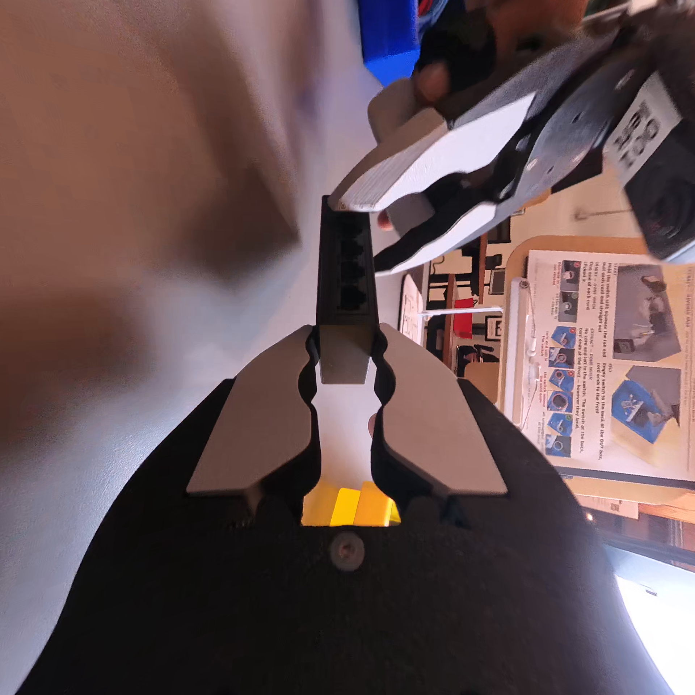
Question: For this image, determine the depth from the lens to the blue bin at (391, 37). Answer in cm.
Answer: 23.9 cm.

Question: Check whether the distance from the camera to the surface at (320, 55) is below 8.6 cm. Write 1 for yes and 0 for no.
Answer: 0

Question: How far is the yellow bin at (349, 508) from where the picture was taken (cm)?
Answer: 24.4 cm.

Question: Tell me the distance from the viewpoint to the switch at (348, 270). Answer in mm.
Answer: 123 mm.

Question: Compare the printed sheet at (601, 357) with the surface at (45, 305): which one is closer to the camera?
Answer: The surface at (45, 305).

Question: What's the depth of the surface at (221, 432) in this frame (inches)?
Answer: 3.0 in.

